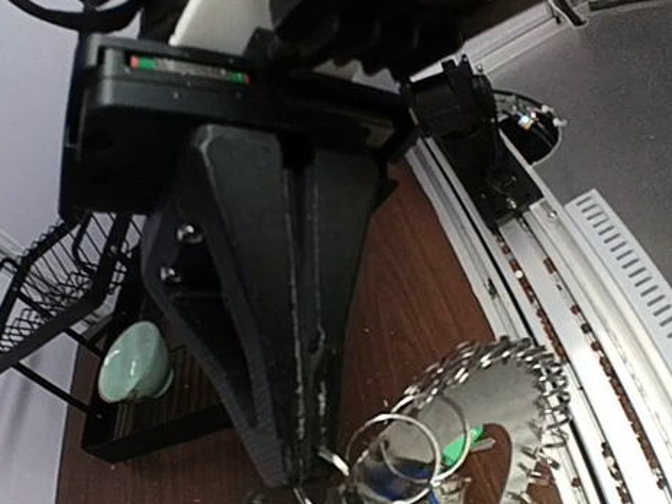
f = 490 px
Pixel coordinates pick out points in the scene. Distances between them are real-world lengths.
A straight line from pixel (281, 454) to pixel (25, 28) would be 70 cm long.
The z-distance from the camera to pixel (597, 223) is 43 cm.
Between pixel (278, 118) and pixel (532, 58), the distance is 63 cm.
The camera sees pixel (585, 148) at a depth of 48 cm.
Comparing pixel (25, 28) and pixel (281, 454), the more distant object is pixel (25, 28).
